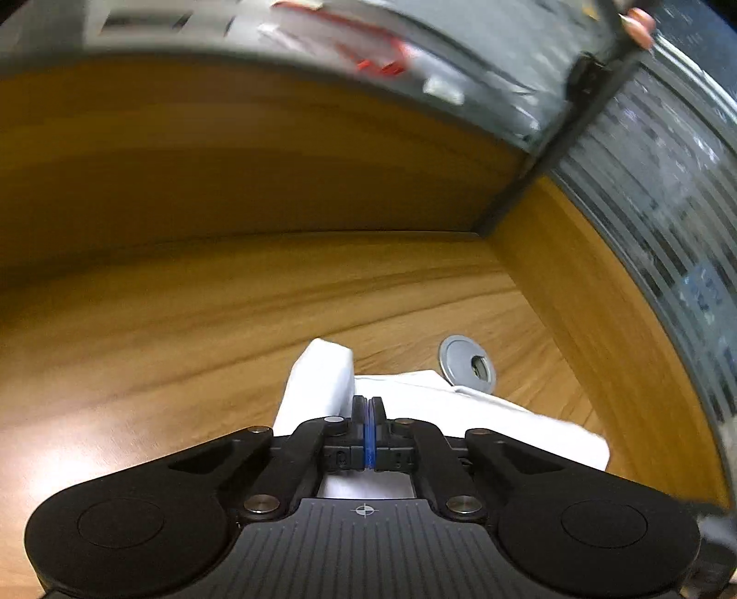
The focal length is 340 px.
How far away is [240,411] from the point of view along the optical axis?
165 mm

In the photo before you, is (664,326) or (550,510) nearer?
(550,510)

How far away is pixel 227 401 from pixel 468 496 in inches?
5.42

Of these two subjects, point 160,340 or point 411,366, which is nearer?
point 160,340

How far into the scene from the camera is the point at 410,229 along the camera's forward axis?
0.351 m

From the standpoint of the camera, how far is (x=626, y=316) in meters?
0.298

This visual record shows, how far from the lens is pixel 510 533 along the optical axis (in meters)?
0.053

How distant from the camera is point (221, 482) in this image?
6.7 centimetres

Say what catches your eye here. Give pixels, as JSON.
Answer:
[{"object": "white garment", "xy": [318, 383]}, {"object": "striped glass panels", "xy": [668, 194]}]

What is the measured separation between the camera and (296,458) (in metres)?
0.083

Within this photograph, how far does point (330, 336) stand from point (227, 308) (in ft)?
0.227

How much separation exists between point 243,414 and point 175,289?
0.088 meters

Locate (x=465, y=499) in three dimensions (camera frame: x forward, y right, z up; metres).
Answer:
(0.064, 0.021, -0.040)

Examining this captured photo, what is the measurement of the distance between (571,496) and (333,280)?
0.723ft

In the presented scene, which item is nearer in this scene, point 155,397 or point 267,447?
point 267,447

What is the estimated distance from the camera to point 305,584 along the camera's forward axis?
0.042 metres

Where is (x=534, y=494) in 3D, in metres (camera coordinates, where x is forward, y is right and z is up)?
(0.063, 0.037, -0.040)

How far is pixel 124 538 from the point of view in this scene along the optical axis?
0.042m
